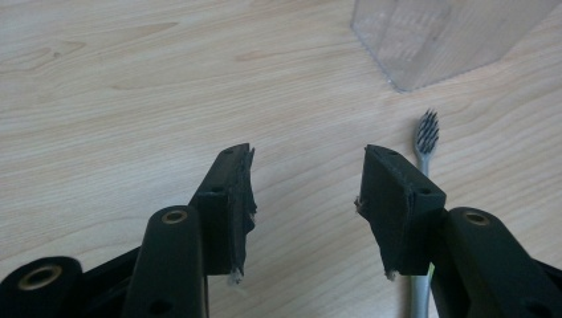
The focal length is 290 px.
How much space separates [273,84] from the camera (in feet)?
0.690

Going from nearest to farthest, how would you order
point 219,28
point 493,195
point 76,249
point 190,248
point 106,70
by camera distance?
point 190,248
point 76,249
point 493,195
point 106,70
point 219,28

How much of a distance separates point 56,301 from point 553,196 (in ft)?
0.811

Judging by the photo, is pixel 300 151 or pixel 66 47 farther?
pixel 66 47

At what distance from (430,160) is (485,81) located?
0.298 ft

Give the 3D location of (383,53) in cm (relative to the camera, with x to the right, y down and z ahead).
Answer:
(7.5, -7.7, 21.0)

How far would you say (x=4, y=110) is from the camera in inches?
7.59

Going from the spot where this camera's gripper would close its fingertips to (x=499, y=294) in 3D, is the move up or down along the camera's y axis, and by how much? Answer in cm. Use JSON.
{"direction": "down", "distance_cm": 1.6}

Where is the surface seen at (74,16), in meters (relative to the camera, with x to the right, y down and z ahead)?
(-0.169, -0.117, 0.234)

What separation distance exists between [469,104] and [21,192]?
301 mm

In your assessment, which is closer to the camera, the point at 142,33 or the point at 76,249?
the point at 76,249

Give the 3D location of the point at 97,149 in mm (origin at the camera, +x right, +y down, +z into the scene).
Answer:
(-118, -7, 183)

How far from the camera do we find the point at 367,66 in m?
0.220

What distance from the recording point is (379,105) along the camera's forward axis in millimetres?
205

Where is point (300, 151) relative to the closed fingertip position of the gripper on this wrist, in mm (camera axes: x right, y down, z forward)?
(3, -12, 74)

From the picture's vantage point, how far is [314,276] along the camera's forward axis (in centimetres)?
15.5

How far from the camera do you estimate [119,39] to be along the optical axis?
22.5cm

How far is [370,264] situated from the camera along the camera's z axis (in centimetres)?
15.9

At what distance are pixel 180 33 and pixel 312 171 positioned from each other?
155mm

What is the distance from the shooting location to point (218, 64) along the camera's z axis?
0.711ft

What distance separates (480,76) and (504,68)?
2.3cm

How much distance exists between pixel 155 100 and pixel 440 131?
199 millimetres

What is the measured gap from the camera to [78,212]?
0.165 meters

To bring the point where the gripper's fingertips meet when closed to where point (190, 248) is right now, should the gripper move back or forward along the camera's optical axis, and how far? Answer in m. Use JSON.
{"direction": "back", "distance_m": 0.053}

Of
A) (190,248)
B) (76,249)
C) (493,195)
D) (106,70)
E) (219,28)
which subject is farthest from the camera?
(219,28)

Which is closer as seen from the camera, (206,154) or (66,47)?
(206,154)

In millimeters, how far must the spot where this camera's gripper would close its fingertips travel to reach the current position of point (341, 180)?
72
